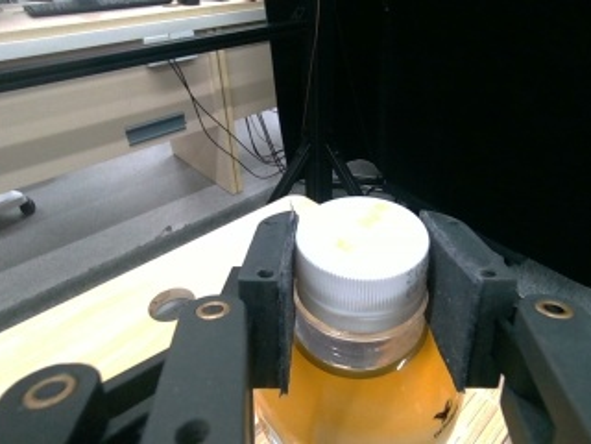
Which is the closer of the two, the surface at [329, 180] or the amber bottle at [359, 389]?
The amber bottle at [359, 389], by the look of it.
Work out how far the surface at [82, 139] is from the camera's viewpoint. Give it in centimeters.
Somewhere near 130.3 cm.
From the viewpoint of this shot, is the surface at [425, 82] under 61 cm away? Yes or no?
no
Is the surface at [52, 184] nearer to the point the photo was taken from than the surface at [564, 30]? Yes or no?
no
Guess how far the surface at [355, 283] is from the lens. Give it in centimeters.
7.3 cm or so.
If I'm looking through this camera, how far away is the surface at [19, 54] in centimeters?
Roughly 104.6 cm from the viewpoint.
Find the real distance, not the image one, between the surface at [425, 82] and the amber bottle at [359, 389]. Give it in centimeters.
It's about 136.1 cm.
